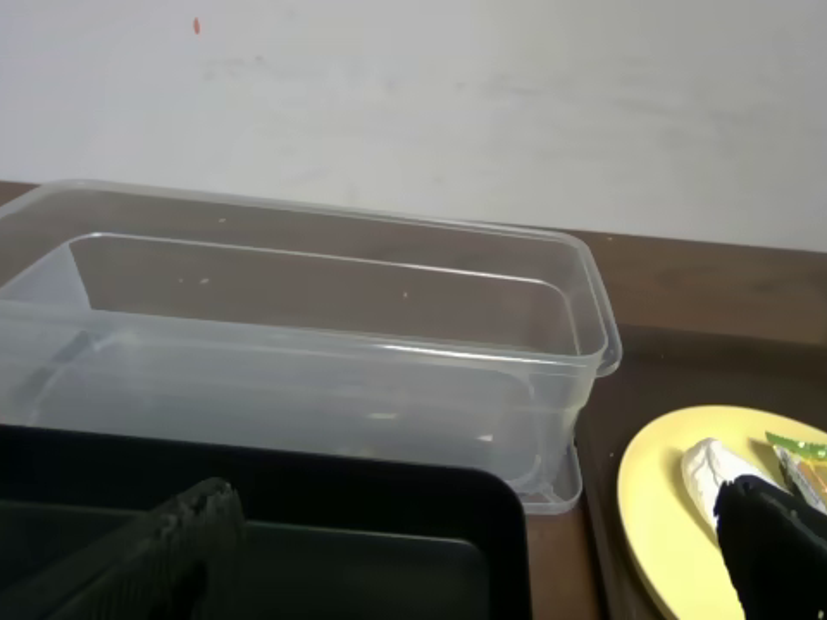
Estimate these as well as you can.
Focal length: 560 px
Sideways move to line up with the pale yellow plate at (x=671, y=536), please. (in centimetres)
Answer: 9.9 cm to the right.
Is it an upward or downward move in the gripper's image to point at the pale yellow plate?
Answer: Down.
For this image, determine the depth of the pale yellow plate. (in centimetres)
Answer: Approximately 28.5 cm.
